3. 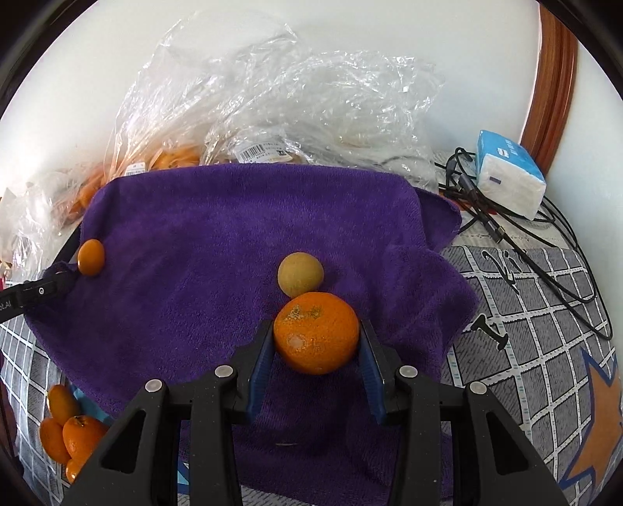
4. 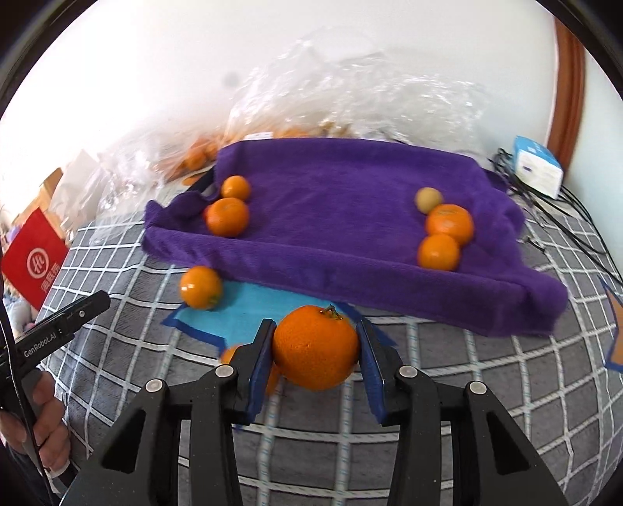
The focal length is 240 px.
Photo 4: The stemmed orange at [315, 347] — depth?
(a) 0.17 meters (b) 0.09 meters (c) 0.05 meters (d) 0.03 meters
b
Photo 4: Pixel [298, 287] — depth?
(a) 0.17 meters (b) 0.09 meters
a
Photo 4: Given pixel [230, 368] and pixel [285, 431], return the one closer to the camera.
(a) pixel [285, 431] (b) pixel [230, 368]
b
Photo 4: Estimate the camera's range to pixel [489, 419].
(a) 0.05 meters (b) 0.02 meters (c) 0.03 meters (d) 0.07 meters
a
